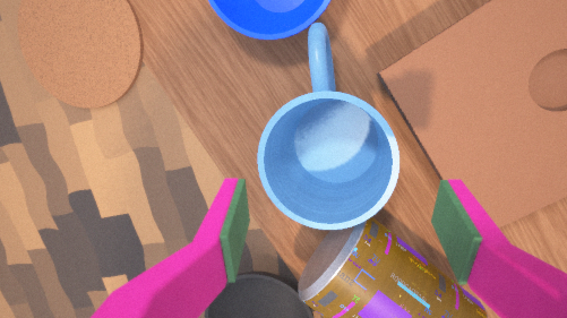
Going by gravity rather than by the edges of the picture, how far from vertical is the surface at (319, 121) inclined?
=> 90 degrees
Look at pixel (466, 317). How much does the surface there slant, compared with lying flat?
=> 58 degrees
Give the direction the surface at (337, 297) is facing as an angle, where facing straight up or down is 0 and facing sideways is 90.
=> 5 degrees
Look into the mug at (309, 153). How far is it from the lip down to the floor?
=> 0.07 m
